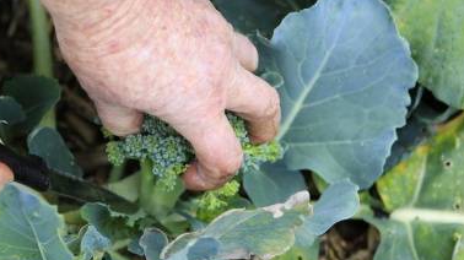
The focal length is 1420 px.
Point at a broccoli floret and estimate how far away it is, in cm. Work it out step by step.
Pixel: (179, 150)
Opposite edges: (107, 150), (281, 149)
Size in the image = sqrt((281 - 107)^2 + (150 - 149)^2) = 174 px
Actual size ≈ 9.6 cm
Depth = focal length * actual size / size in the image = 1420 * 9.6 / 174 = 78.3 cm
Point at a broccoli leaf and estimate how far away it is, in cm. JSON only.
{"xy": [341, 84], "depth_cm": 83.5}
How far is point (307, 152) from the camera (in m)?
0.856
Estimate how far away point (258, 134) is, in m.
0.808
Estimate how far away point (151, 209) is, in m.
0.840
